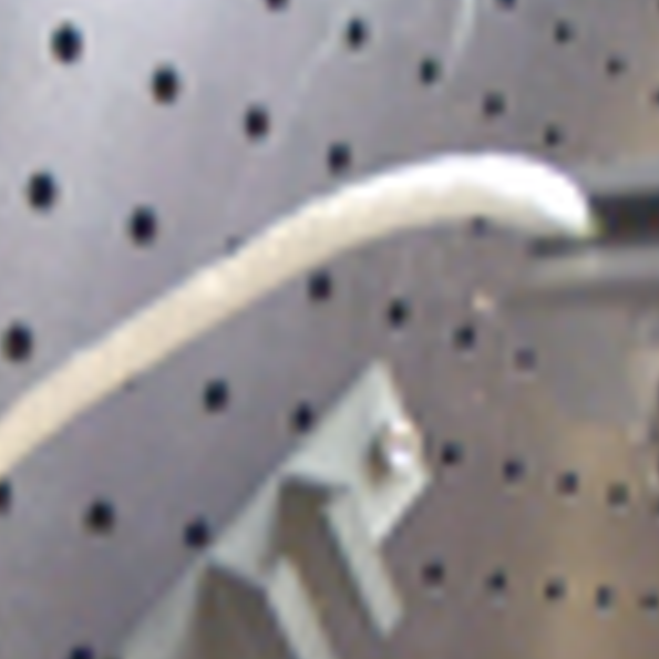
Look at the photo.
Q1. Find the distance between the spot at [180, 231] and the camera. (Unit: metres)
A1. 0.244 metres

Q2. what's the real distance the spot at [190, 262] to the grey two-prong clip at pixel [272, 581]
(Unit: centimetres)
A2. 5.8 centimetres

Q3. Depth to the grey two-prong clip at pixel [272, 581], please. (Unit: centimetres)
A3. 22.8 centimetres

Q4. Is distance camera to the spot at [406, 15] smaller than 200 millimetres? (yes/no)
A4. no

